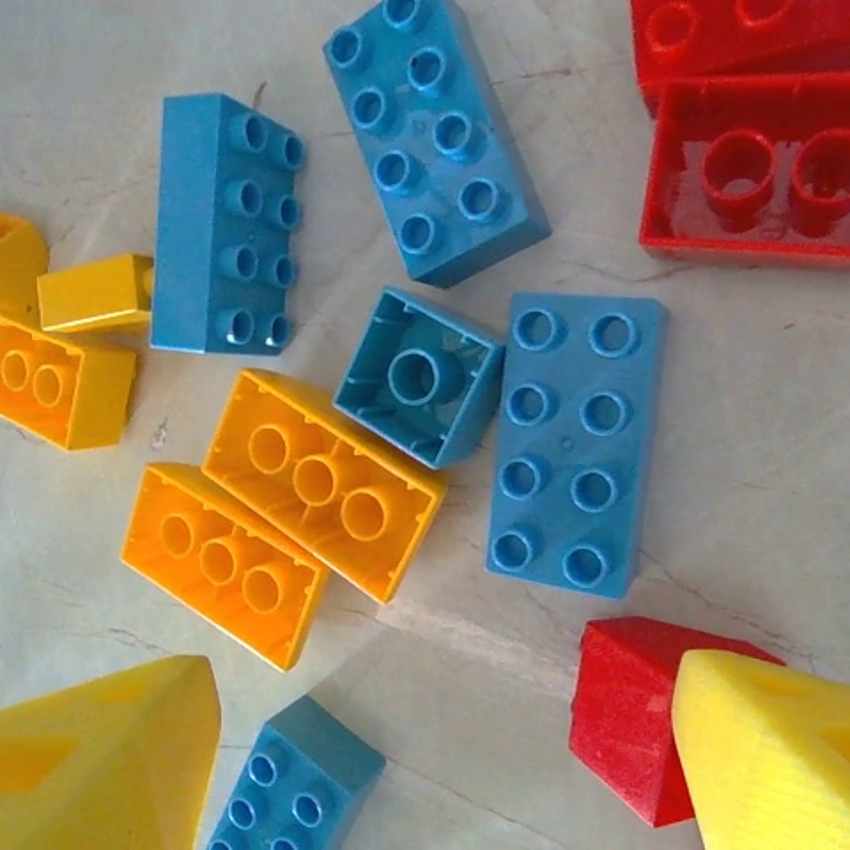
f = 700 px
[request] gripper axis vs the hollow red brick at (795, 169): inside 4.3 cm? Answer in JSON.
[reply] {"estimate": false}
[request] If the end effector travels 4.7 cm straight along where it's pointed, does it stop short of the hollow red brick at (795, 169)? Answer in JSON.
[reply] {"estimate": true}
